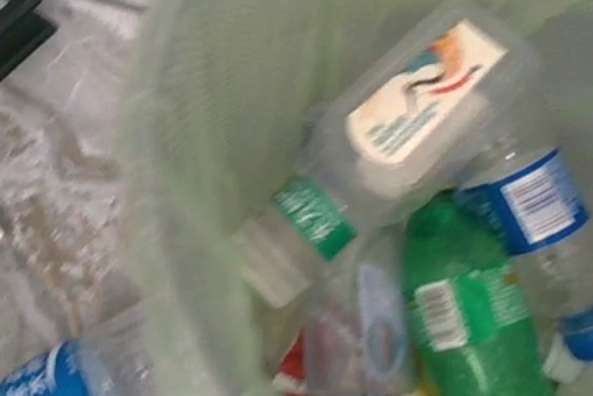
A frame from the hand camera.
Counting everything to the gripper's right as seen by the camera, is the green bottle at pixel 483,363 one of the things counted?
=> yes
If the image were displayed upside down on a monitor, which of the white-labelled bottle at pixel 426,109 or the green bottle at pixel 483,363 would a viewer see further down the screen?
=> the white-labelled bottle
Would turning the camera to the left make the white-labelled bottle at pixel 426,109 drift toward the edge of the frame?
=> yes
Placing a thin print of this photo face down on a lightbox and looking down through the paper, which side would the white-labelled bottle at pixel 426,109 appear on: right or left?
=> left
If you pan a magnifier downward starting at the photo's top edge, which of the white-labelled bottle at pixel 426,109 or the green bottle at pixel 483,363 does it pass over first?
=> the white-labelled bottle
